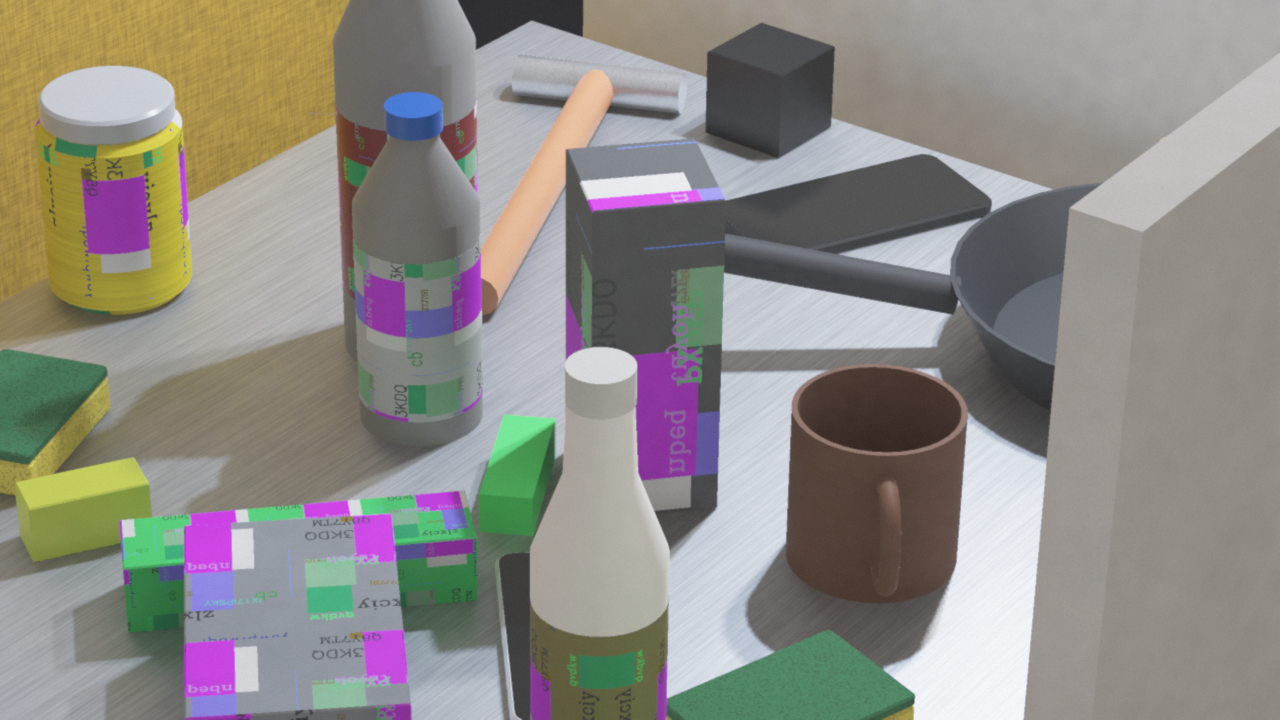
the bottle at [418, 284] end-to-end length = 0.19 meters.
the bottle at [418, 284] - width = 0.07 meters.
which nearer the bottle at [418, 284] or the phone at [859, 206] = The bottle.
